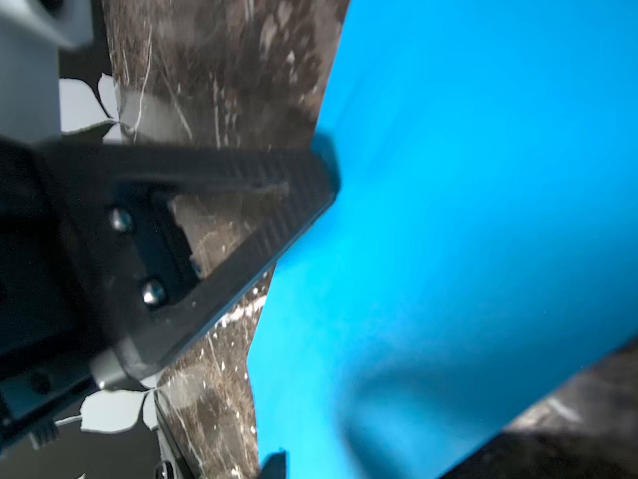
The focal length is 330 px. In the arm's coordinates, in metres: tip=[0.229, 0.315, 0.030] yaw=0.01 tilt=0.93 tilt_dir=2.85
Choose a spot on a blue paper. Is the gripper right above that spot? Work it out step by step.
Blue paper: pixel (572, 129)
Going straight down, the gripper lands at: (389, 434)
Error right in the picture ≈ 0.040 m
Error up in the picture ≈ 0.081 m
Picture right, in the arm's axes = (cos(yaw), sin(yaw)) = (cos(0.01), sin(0.01)) = (1.000, 0.010)
Picture up, in the arm's axes = (-sin(yaw), cos(yaw)) = (-0.010, 1.000)
Move = error right × picture right + error up × picture up = 0.040 × (1.000, 0.010) + 0.081 × (-0.010, 1.000) = (0.039, 0.081) m
Goal = tip + move = (0.229, 0.315) + (0.039, 0.081) = (0.268, 0.396) m
Length of the move = √(0.039² + 0.081²) = 0.090 m
Lined up (within 0.02 m)? 0.090 ≥ 0.02, so no
